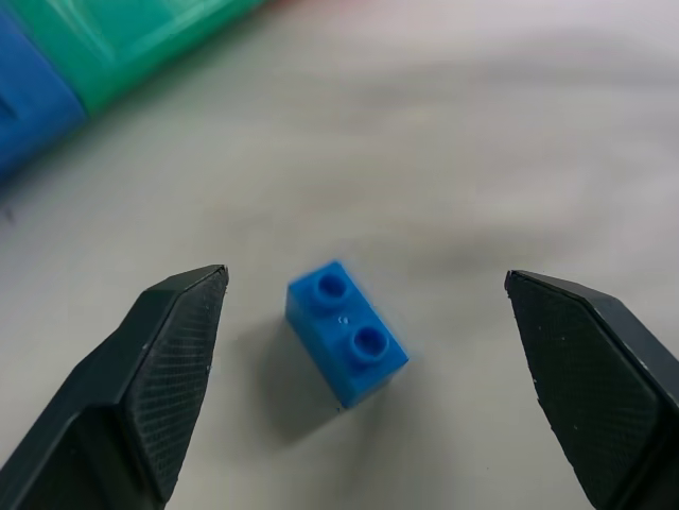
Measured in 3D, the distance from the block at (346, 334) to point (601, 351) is 2.4 inches.
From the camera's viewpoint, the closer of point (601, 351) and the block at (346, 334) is point (601, 351).
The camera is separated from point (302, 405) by 4.7 inches.
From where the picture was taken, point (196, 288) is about 3.2 inches away.
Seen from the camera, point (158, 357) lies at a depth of 2.5 inches.
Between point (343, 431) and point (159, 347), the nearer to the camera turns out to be point (159, 347).
